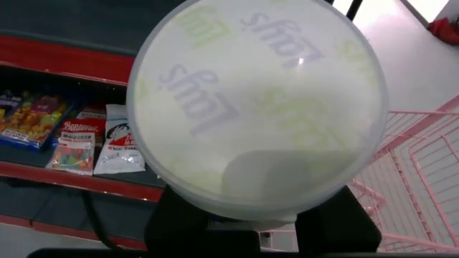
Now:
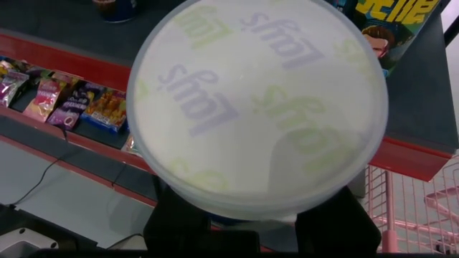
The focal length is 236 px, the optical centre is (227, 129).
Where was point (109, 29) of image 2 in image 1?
[34, 15]
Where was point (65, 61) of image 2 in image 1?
out of view
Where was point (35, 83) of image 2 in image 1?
out of view
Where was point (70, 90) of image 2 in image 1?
out of view
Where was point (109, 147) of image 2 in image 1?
[29, 167]
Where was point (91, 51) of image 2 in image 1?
[13, 33]
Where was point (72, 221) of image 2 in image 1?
out of view
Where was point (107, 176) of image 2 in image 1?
[22, 214]
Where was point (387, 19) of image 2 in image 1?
out of view
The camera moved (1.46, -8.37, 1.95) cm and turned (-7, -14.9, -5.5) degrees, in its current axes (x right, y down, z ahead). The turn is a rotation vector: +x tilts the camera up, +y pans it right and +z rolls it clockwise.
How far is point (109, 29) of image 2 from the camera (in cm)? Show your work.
In image 1: (34, 15)
Lens distortion: small
Without the rotation = (34, 15) rotated by (7, 14.9, 5.5) degrees = (123, -16)
Shift in y = -16 - 29 = -45 px
Pixels from centre = -16 - 129 = -145 px
Depth = (focal length × move down - pixels from centre × move ahead) / shift = (236 × (-8.37) - (-145) × 1.95) / (-45) = (-1975.32 - (-282.75)) / (-45) = -1692.57 / (-45) = 37.6 cm
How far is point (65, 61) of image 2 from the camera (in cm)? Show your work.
In image 1: out of view, so can't triangulate
Depth ≈ 36.4 cm
